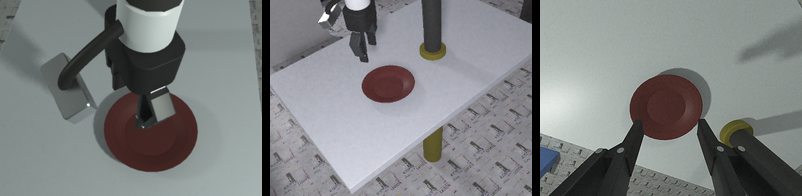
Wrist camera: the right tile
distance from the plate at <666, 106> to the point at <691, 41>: 6 inches.
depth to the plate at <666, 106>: 10 inches.
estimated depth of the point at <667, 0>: 8 inches.
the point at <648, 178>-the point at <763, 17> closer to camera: The point at <763, 17>.
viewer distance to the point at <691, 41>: 9 inches.
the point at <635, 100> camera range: 9 inches.
